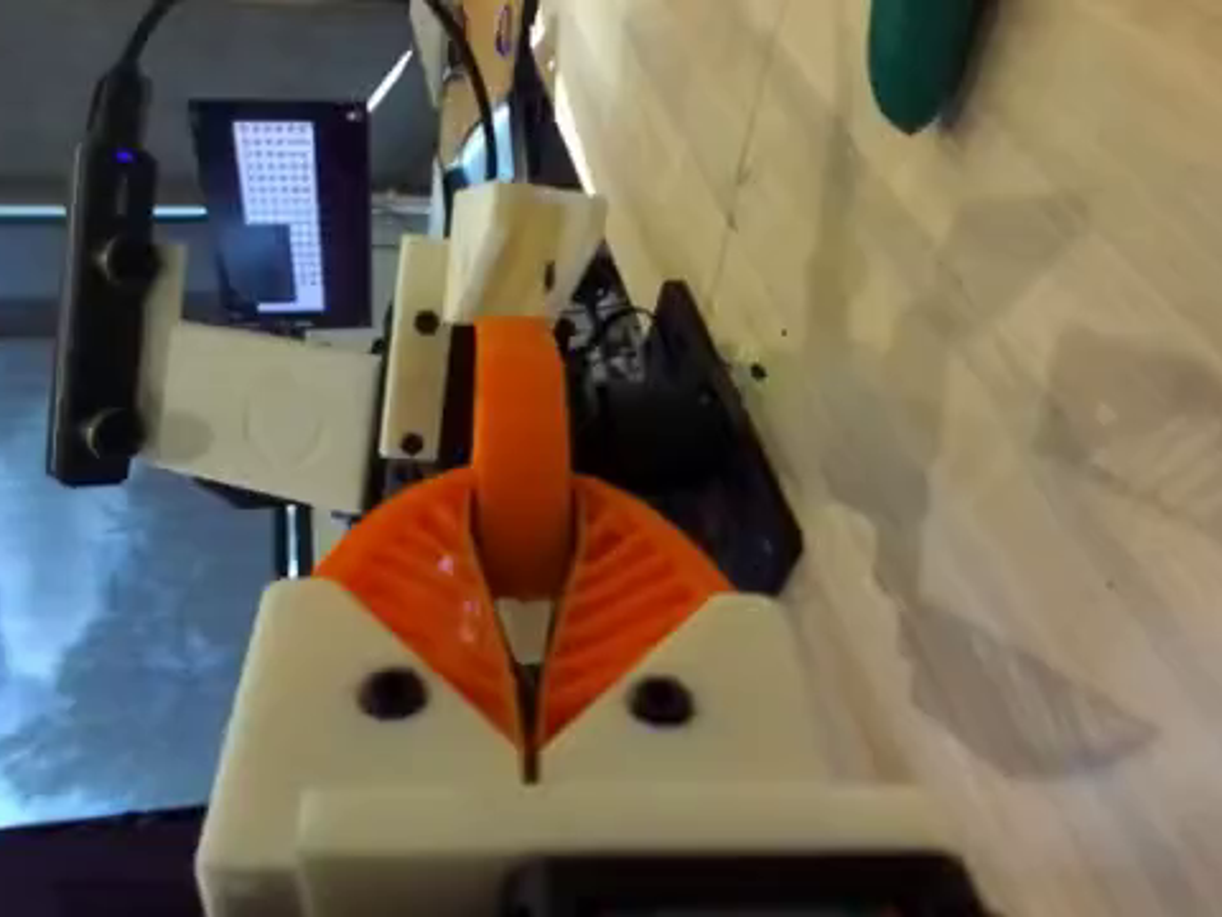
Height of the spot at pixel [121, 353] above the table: 287mm
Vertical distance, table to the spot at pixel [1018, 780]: 0mm
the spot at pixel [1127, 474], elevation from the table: 0mm
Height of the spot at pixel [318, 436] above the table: 217mm
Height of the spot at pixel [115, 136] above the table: 284mm
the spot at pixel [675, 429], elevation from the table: 35mm
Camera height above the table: 220mm
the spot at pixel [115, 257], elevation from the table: 285mm
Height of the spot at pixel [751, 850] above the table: 183mm
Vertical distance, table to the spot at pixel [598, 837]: 196mm
